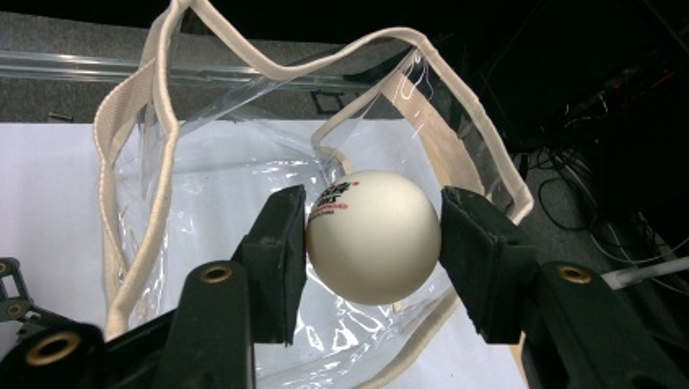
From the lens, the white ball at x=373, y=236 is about 7.7 centimeters away.
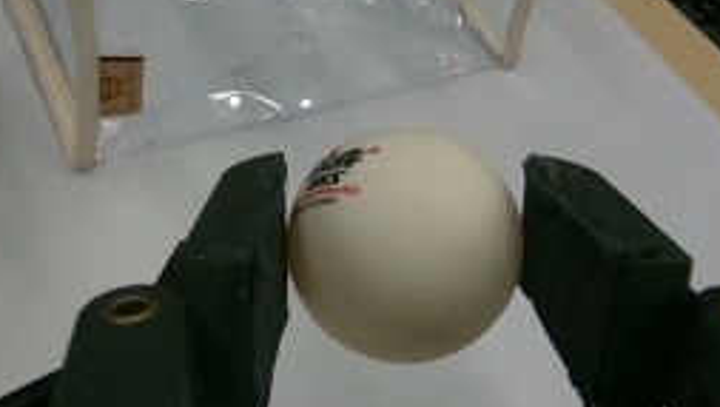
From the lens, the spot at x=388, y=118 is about 32.0 centimeters away.
